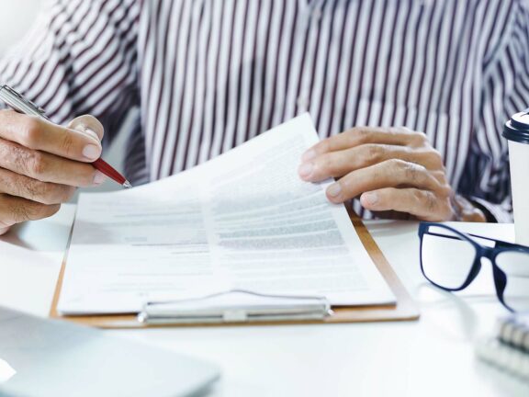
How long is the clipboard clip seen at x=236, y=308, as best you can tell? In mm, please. 113 millimeters
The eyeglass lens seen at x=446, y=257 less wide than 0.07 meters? Yes
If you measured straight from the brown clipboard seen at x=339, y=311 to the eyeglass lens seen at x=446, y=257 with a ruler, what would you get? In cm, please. 12.9 centimeters
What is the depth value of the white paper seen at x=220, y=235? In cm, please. 76.9 centimeters
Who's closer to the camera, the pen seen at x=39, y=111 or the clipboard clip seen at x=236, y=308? The clipboard clip
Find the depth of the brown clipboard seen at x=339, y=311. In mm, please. 651 millimeters
